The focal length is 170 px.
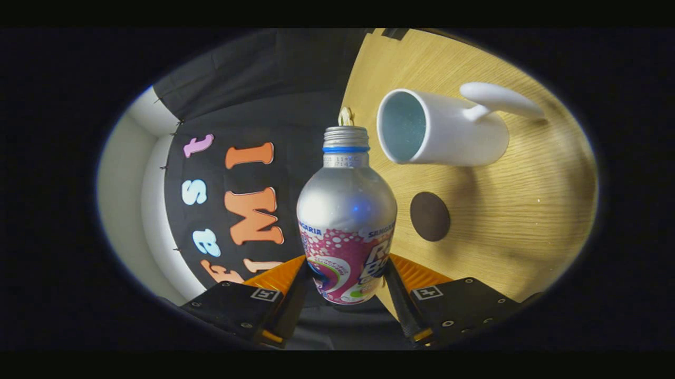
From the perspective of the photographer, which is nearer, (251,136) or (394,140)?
(394,140)

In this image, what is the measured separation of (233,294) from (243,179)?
0.66 meters

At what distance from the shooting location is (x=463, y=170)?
4.93 inches

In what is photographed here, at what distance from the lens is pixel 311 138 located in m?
0.63

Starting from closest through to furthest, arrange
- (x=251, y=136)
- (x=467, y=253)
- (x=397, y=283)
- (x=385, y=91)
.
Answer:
1. (x=397, y=283)
2. (x=467, y=253)
3. (x=385, y=91)
4. (x=251, y=136)

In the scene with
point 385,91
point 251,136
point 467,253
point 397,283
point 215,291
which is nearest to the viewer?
point 215,291

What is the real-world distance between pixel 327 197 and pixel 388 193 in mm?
36

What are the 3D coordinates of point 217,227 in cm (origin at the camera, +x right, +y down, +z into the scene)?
(-55.4, 15.7, 61.6)

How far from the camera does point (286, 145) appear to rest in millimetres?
623

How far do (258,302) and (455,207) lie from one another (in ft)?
0.58

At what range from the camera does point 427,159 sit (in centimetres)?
8.9

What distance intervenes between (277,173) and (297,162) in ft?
0.30

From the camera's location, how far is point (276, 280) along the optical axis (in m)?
0.09

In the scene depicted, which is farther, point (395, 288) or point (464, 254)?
point (464, 254)

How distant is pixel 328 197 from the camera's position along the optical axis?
0.289ft

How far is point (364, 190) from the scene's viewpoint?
0.09 meters

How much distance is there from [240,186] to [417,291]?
71.2cm

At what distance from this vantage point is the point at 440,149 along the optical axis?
8.1cm

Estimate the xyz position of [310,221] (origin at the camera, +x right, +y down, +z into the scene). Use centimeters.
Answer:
(-1.6, 1.5, 9.2)

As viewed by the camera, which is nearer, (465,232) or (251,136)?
(465,232)

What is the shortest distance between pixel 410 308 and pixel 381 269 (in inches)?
2.11

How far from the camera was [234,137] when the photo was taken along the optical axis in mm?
580

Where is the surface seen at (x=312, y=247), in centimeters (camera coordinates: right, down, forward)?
(-1.7, 3.6, 10.1)
